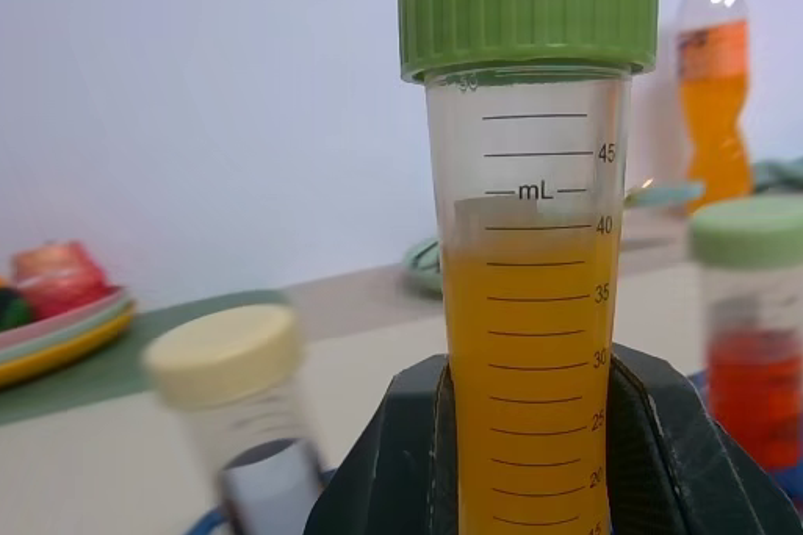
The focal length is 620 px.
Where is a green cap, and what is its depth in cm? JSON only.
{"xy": [564, 3], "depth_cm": 6.8}
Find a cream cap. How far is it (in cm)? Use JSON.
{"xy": [226, 355], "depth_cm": 13.4}
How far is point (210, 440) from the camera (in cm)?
14.1
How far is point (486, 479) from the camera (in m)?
0.091
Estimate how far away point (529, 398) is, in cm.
8.5
